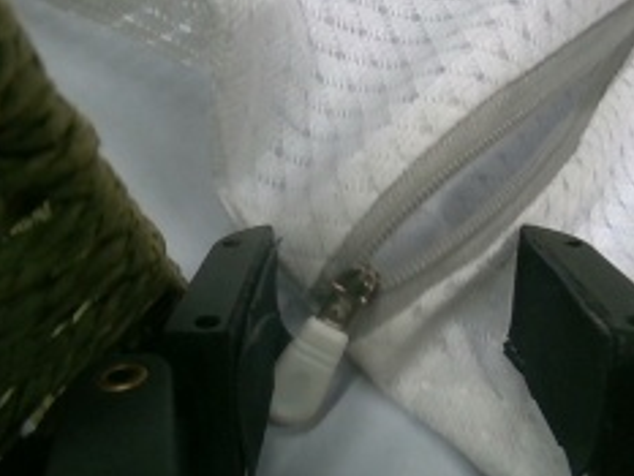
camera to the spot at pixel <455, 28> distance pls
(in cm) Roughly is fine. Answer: roughly 11 cm
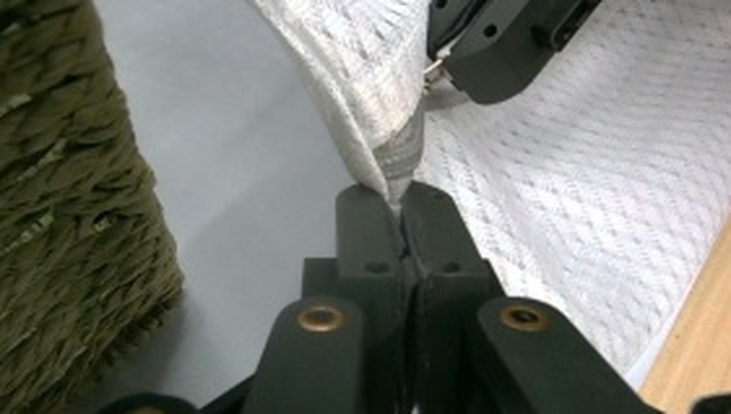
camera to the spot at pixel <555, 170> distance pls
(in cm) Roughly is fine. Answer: roughly 18 cm
